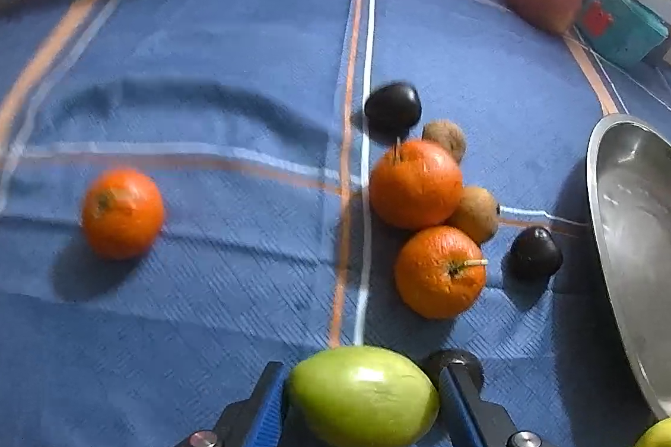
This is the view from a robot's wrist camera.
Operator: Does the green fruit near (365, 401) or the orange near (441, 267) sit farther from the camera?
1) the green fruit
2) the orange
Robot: 2) the orange
